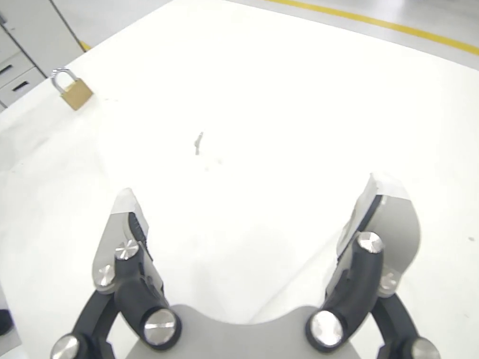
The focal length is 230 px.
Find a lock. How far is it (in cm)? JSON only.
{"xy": [78, 92], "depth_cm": 36.3}
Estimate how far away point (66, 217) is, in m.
0.26
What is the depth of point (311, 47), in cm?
35.5
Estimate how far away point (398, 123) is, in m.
0.25
